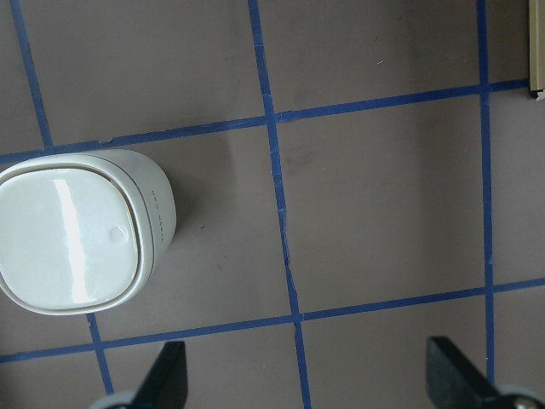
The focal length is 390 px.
Query: Is the small round dimple near (119, 233) less than 0.3 m from where the fingers end?
(A) No
(B) Yes
Result: (B) Yes
